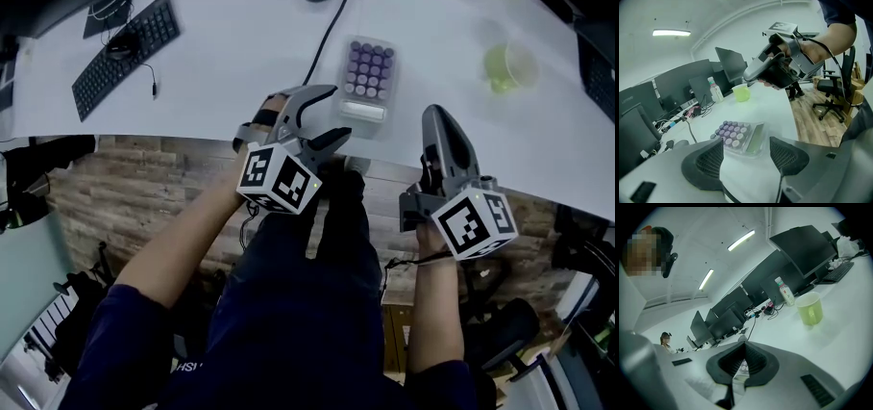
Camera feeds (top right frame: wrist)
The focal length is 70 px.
Report the point-to-point distance between the calculator at pixel (741, 135) and the point at (773, 98). Measure in inches. Digits only. 9.8
What's the 3D distance the point at (794, 94) to the point at (757, 142)? Measure in inches. Digits only. 78.6
At what distance from the camera does the point at (757, 142) appear? Measure in inches. Digits only. 4.8
Camera-to-calculator at pixel (741, 135) range? Measure in inches. Digits only. 5.6
How far apart, point to point, are the point at (708, 67) and the point at (803, 91)? Measure in inches. Digits only. 96.9
Distance of the point at (708, 67) from the lens? Measure in inches. Digits only. 27.2
How far is the point at (736, 156) to the point at (692, 59)? Measure in inches. Digits only. 163.4
